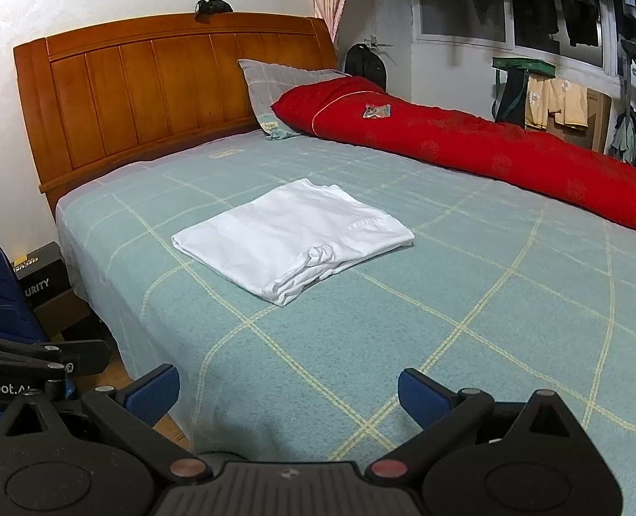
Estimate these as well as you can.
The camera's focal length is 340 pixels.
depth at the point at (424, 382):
4.4 inches
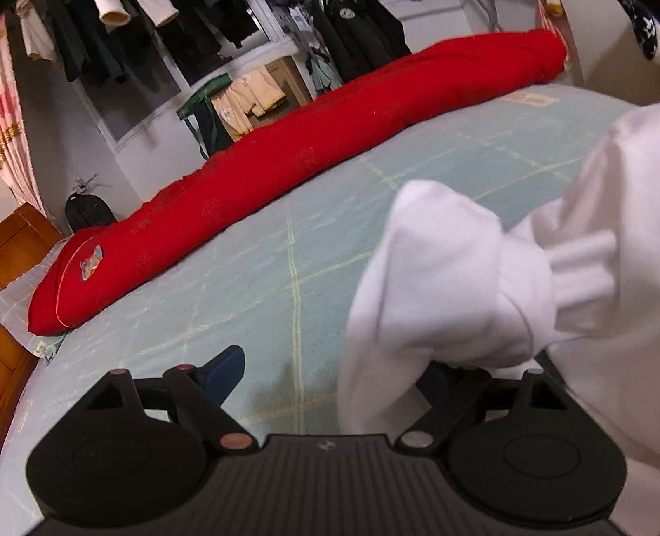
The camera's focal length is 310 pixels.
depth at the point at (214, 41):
63.9 inches
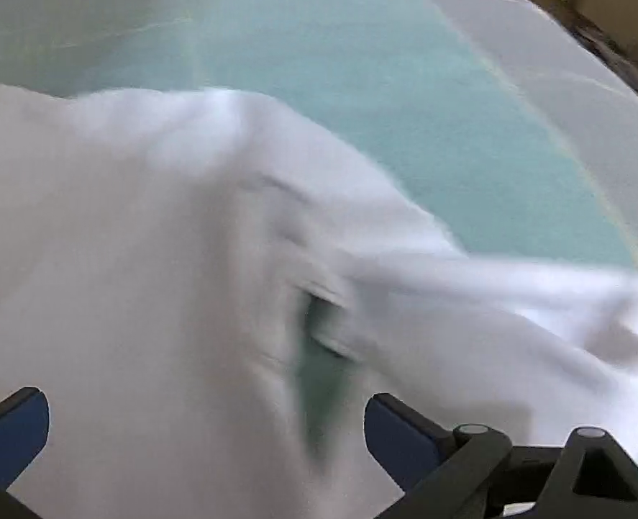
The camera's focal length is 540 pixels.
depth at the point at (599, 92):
13.0 inches
